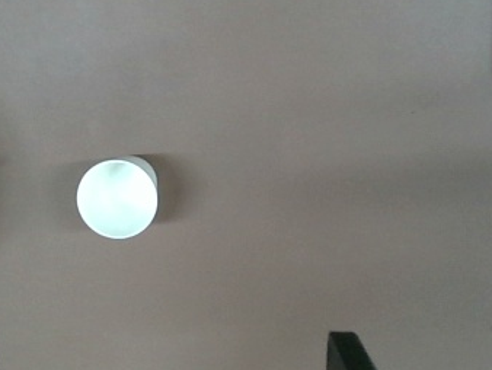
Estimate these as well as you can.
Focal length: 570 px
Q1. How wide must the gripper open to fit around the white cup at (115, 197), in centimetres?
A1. 7.7 centimetres

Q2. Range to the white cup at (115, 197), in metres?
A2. 0.534 metres

